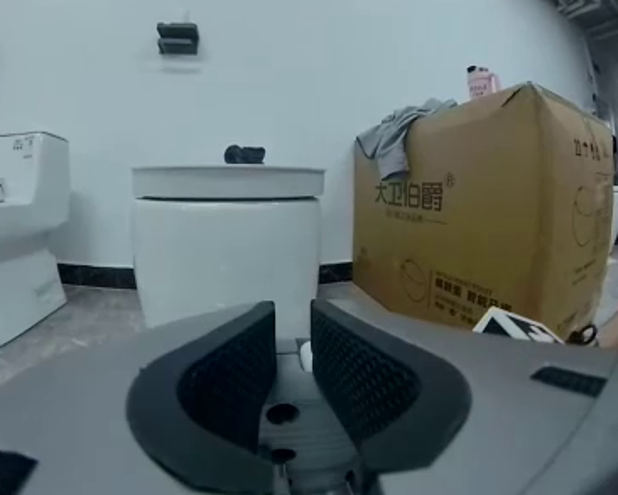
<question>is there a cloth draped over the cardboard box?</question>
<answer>Yes, a grey cloth is hanging over the box's top edge.</answer>
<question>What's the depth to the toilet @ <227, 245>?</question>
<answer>29.6 centimeters.</answer>
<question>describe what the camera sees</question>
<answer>A dark two-jaw gripper points toward white bathroom fixtures against a pale wall, with a big cardboard box on the right that has a cloth and a pink bottle or cup on top.</answer>
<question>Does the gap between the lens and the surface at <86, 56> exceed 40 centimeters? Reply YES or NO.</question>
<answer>YES.</answer>
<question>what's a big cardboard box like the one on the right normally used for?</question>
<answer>Packing and shipping goods</answer>
